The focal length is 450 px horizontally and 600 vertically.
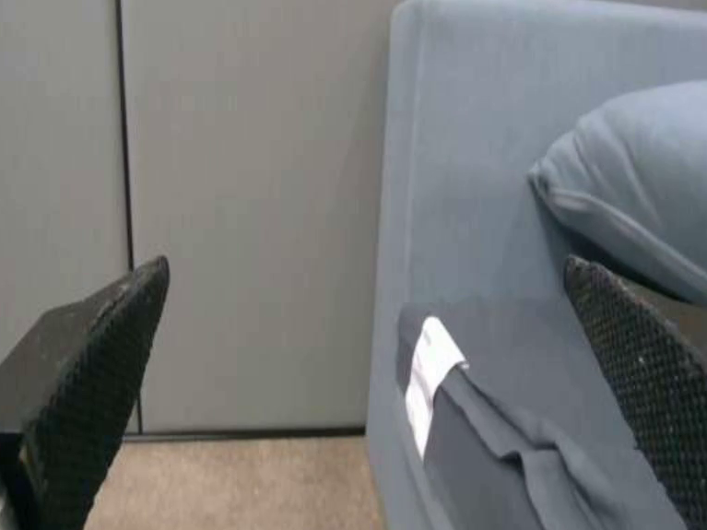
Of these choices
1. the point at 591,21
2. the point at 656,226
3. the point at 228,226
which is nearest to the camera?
the point at 656,226

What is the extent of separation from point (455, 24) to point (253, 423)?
0.674 meters

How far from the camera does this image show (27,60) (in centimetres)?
65.5

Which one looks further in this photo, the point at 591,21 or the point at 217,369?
the point at 217,369

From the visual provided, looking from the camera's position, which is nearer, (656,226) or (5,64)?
(656,226)

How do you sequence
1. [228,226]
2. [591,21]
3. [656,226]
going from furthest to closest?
[228,226]
[591,21]
[656,226]

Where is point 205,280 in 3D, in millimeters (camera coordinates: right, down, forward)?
(-273, 22, 810)

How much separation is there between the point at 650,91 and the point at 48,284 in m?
0.927

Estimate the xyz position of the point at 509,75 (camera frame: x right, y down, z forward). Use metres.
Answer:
(0.209, -0.192, 0.617)

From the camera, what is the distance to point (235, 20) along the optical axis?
27.32 inches

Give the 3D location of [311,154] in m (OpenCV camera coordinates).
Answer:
(-0.074, -0.144, 0.777)

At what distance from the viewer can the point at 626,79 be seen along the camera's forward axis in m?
0.640

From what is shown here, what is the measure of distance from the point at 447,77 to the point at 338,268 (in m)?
0.345

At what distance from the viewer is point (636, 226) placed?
490 mm

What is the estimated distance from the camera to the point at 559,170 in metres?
0.593

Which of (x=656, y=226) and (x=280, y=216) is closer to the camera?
(x=656, y=226)

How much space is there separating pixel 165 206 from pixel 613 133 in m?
0.663

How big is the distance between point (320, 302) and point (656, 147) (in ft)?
1.836

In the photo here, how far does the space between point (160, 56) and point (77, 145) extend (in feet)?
0.581

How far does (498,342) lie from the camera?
0.469 meters

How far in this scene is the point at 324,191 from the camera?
0.801m

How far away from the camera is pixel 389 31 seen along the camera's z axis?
29.13 inches

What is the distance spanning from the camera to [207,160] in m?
0.748
